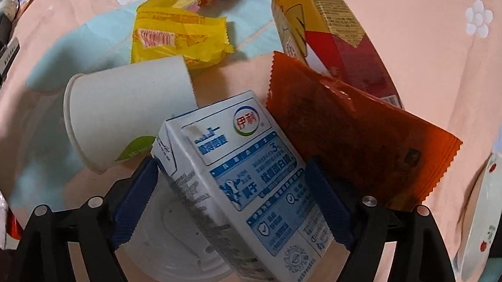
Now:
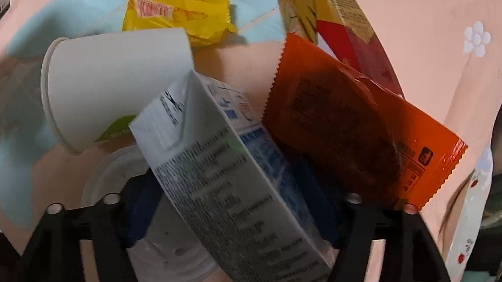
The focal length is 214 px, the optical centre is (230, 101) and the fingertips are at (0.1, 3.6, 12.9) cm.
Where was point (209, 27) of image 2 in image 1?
[207, 50]
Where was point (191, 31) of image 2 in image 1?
[192, 56]
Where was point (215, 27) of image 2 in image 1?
[212, 50]
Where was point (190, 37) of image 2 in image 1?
[191, 62]
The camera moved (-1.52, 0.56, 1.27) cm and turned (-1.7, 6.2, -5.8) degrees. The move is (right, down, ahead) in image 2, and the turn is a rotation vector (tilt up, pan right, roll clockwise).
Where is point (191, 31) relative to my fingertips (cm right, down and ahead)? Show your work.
In image 1: (192, 56)
Lens distortion: small
Corrected for the turn = (192, 56) rotated by (1.7, -6.2, 5.8) degrees = (173, 43)
Parallax in x = 173 - 191 = -18 px
Pixels from centre = 173 - 230 = -57 px
Depth = (focal length * move right - pixels from centre * move ahead) / parallax = (214 * (-1.52) - (-57) * 1.27) / (-18) = (-325.28 - (-72.39)) / (-18) = -252.89 / (-18) = 14.0 cm
Right of the camera ≈ -2.7 cm
Down from the camera ≈ -4.9 cm
From the fingertips = (right, down, depth) - fingertips = (-2.7, -4.9, 14.0) - (0.1, 3.6, 12.9) = (-2.8, -8.5, 1.1) cm
Between the fingers? no
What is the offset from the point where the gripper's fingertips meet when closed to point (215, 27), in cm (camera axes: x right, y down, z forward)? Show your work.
In image 1: (212, 50)
Lens distortion: too large to triangulate
Depth by eye ≈ 15.3 cm
Right of the camera ≈ -1.1 cm
Down from the camera ≈ -5.5 cm
From the fingertips = (right, down, depth) - fingertips = (-1.1, -5.5, 15.3) - (0.1, 3.6, 12.9) = (-1.2, -9.1, 2.4) cm
Between the fingers? no
